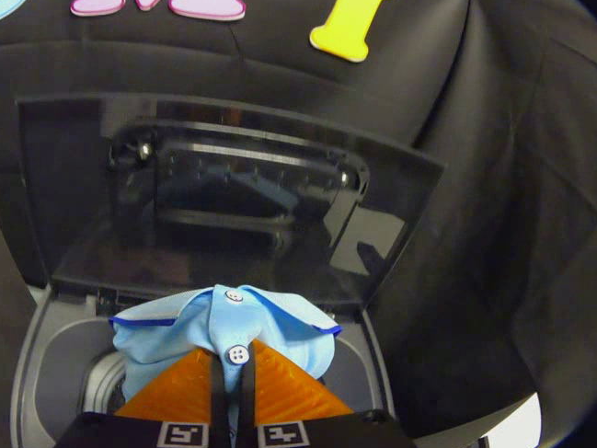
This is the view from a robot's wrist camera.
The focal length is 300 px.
(1) which one is more distant the surface at (464, 199) or the surface at (85, 79)
Reply in plain English.
Solution: I think the surface at (464, 199).
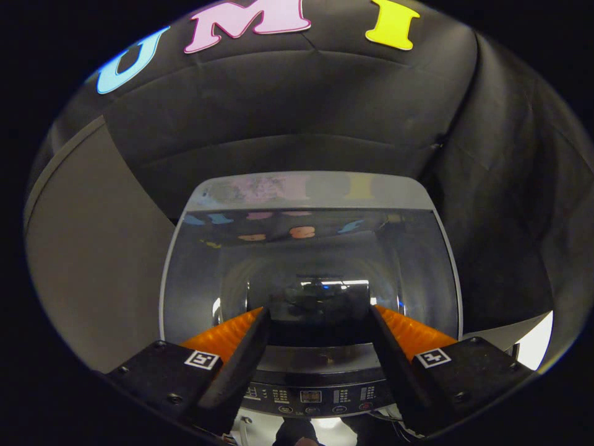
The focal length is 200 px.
(2) which one is more distant the surface at (384, 100) or the surface at (166, 193)
Reply in plain English.
Solution: I think the surface at (166, 193).
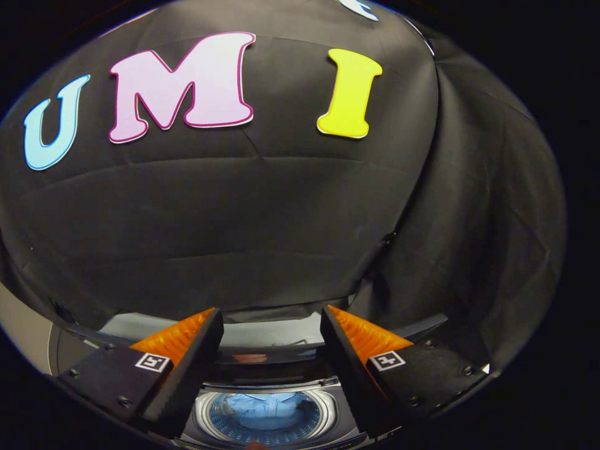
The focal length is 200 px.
(3) which one is more distant the surface at (182, 354) or the surface at (266, 179)
Reply in plain English.
Solution: I think the surface at (266, 179).
